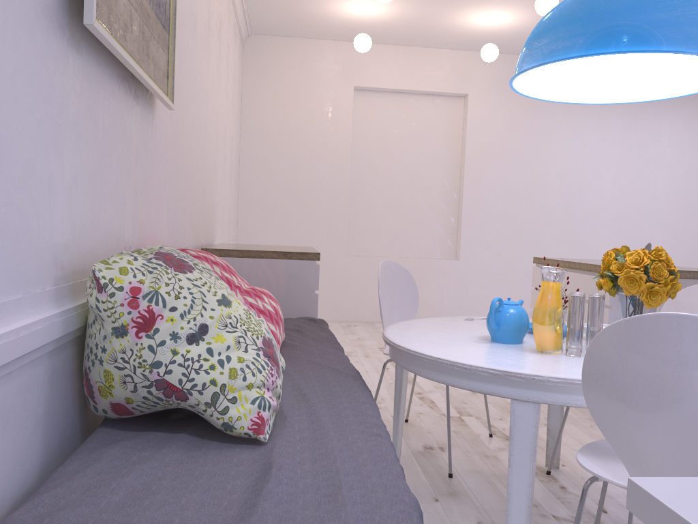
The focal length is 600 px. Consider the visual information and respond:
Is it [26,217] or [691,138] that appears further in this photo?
[691,138]

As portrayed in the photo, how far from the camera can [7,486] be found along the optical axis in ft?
3.70

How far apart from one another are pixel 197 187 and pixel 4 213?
234 cm

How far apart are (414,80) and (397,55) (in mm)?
310

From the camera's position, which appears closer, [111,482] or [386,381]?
[111,482]

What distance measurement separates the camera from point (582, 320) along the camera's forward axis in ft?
5.90

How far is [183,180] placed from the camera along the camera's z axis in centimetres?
292

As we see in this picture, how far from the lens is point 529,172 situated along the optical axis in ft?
21.6

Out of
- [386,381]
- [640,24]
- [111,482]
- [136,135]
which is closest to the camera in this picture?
[111,482]

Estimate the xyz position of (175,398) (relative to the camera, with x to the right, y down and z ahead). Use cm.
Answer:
(-39, 30, 135)

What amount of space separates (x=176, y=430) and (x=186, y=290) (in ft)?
1.09

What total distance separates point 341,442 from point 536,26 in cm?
119

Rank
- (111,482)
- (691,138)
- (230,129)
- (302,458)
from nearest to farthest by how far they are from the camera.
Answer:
(111,482)
(302,458)
(230,129)
(691,138)

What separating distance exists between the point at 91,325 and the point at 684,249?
697 centimetres

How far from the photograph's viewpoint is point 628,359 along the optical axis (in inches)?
50.6

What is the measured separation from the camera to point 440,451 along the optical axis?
2727 millimetres

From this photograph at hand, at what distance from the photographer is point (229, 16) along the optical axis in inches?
187

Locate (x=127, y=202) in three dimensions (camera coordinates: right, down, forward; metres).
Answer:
(-0.70, -0.19, 1.90)

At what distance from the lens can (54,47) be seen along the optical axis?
1272 mm

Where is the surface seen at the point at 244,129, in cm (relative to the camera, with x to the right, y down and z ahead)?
(-108, -136, 623)

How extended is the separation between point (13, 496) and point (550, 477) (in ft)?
6.64

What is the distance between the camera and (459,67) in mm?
6426

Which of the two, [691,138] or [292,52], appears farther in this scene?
[691,138]
